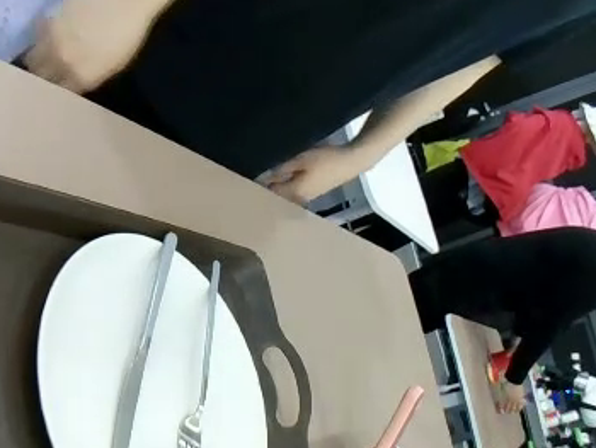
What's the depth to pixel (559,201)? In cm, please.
254.3 cm.
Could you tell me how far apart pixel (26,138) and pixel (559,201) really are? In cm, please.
249.9 cm.
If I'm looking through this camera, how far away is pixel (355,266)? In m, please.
0.997 m.
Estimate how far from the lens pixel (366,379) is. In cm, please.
87.3 cm.
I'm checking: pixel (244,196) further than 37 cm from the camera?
Yes.
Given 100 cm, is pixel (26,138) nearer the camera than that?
Yes.
